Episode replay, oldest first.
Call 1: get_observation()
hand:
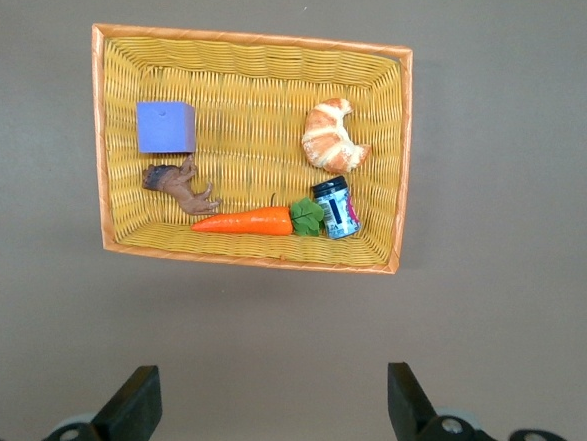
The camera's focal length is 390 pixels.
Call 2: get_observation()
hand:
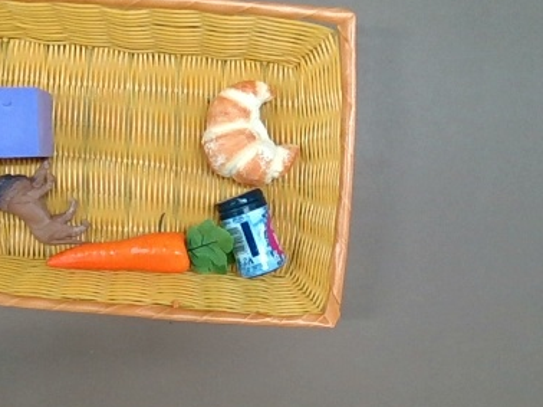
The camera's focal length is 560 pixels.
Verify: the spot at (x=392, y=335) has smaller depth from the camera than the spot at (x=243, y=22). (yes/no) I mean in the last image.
No.
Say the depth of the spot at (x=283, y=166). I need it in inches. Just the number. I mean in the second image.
21.3
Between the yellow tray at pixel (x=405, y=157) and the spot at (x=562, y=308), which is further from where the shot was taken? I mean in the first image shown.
spot at (x=562, y=308)
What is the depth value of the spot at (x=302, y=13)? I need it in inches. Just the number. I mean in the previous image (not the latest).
20.9
